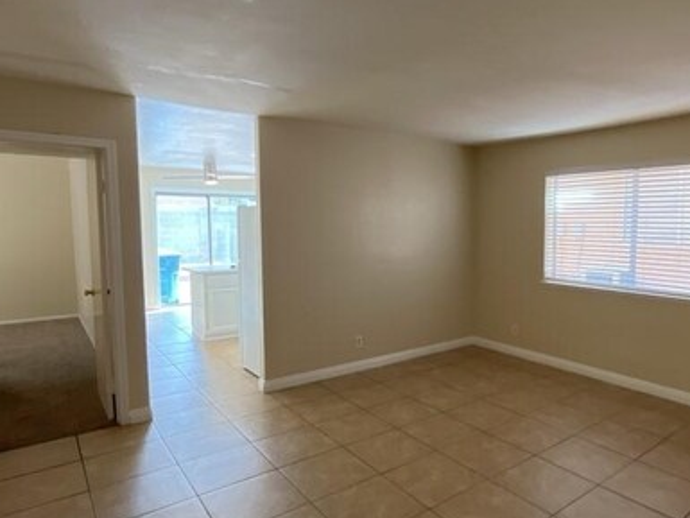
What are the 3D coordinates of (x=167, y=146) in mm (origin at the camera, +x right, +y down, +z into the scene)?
(-2102, -1394, 6494)

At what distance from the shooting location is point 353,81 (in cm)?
319

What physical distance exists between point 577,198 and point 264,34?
11.3ft

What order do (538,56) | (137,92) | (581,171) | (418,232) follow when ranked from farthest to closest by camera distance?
(418,232) > (581,171) > (137,92) > (538,56)

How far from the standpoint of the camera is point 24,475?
11.0 feet

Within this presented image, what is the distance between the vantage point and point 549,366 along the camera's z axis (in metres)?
4.84

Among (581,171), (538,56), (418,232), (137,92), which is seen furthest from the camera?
(418,232)

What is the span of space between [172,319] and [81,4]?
664 centimetres

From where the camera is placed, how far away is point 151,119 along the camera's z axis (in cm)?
494

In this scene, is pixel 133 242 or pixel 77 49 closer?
pixel 77 49

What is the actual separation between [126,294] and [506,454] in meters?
3.00

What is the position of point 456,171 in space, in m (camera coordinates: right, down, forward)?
(1.34, -1.04, 5.57)

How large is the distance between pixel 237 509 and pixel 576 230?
3.81 meters

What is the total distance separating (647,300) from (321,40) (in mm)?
3470

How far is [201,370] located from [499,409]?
3.18 meters

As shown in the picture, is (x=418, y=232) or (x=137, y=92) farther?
(x=418, y=232)

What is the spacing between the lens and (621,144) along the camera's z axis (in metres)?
4.07

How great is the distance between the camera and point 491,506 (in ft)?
8.34

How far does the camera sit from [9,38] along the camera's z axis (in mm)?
2777

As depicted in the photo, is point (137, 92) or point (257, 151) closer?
point (137, 92)

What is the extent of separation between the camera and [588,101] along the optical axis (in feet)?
10.9

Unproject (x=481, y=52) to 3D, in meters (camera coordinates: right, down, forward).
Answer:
(0.75, -1.11, 2.53)

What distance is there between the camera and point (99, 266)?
4.21m
